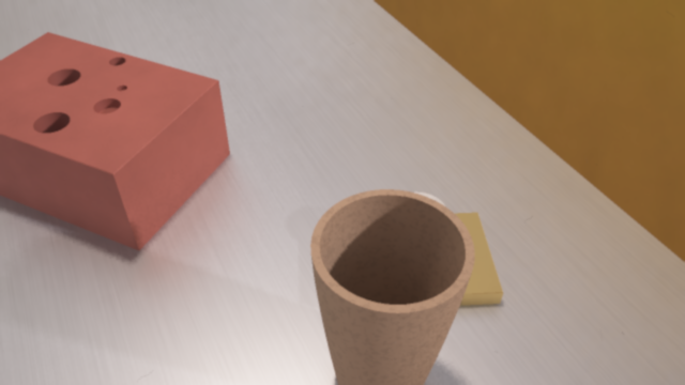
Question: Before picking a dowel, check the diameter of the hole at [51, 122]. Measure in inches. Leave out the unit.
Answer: 0.8

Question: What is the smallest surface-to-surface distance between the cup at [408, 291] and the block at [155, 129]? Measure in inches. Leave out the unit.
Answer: 5.4

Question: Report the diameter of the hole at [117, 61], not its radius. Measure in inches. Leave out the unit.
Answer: 0.4

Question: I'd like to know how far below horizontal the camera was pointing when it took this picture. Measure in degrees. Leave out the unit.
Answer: 43

